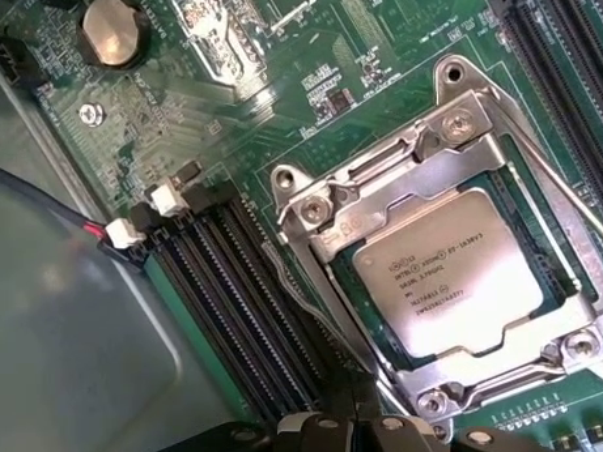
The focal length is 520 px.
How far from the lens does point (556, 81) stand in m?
0.13

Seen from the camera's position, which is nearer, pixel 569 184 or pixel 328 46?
pixel 569 184

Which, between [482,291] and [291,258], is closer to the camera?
[482,291]

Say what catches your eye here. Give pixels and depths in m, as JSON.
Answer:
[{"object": "socket", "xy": [323, 216], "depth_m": 0.152}, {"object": "cpu", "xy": [446, 281], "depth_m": 0.145}]

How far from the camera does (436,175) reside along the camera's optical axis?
139 mm

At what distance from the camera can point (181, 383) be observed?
174mm

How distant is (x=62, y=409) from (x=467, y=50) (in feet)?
0.47

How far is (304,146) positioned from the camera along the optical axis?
0.514 ft

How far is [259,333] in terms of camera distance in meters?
0.17

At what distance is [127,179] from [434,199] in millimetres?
103

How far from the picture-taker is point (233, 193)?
16.1 centimetres

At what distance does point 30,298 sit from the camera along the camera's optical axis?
0.14m

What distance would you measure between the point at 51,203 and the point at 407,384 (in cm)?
12.5

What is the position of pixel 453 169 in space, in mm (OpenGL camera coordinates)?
(40, 15, -137)

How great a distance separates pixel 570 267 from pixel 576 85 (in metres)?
0.05

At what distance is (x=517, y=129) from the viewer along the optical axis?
0.417ft

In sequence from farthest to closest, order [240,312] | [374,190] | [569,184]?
1. [240,312]
2. [374,190]
3. [569,184]

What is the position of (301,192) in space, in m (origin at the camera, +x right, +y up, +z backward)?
(0.000, 0.010, -0.155)
